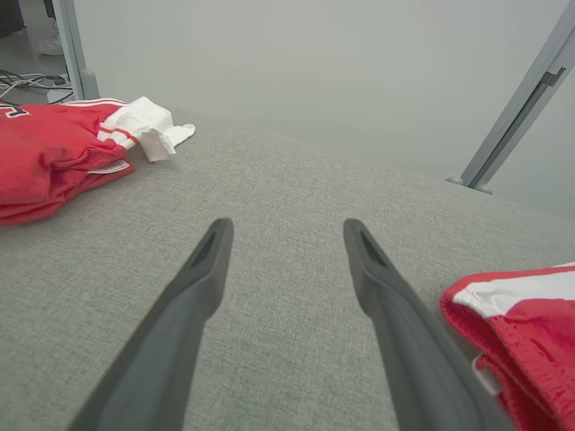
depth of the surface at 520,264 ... 259 mm.
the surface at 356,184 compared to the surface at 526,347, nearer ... The surface at 526,347.
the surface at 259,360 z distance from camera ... 170 mm.
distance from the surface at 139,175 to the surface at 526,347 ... 317 mm.
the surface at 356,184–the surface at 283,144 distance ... 115 mm.
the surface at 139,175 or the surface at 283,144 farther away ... The surface at 283,144.
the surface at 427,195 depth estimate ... 337 mm.
